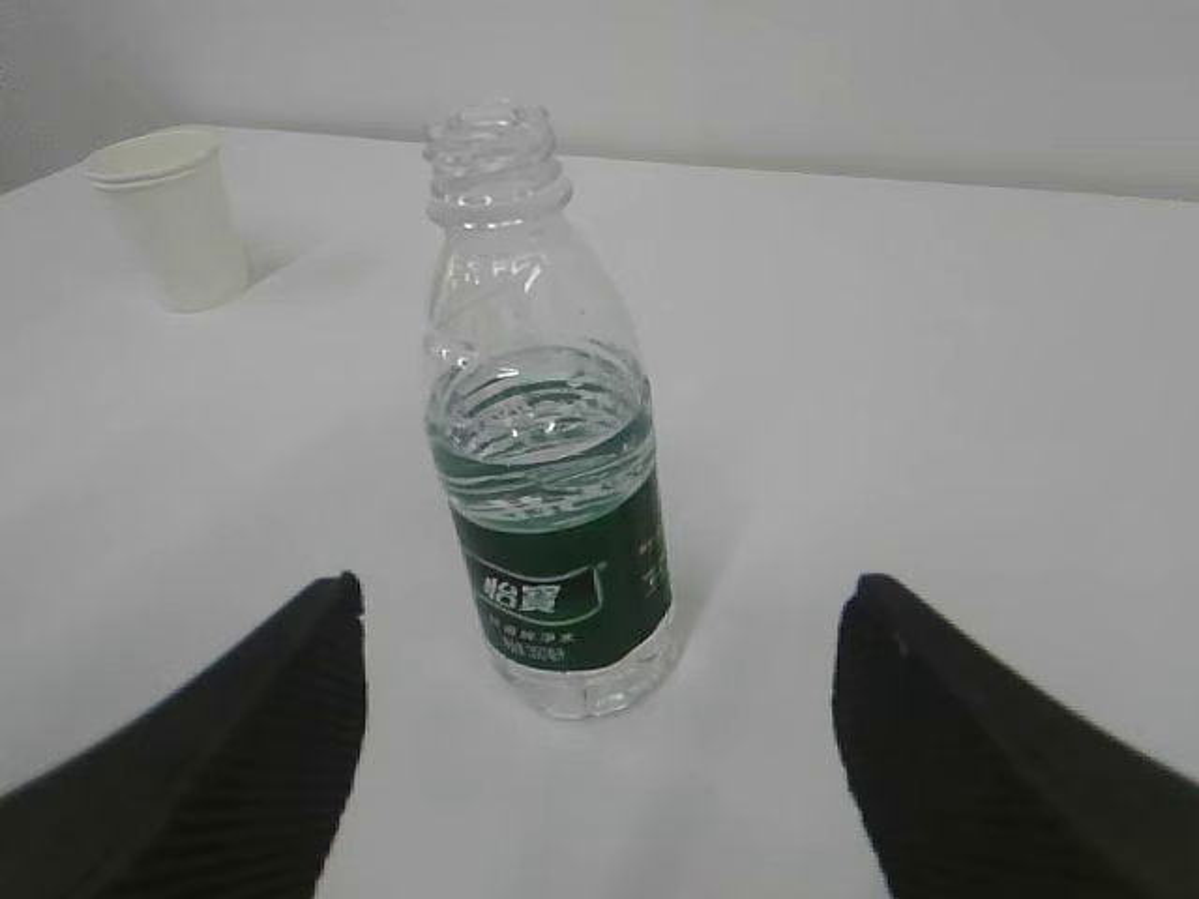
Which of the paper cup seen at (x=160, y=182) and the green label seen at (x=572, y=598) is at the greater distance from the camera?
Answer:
The paper cup.
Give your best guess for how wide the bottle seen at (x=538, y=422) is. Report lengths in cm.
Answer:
5.6 cm.
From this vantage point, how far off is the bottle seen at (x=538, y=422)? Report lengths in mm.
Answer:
218 mm.
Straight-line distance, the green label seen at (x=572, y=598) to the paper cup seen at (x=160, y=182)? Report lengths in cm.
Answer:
38.4 cm.
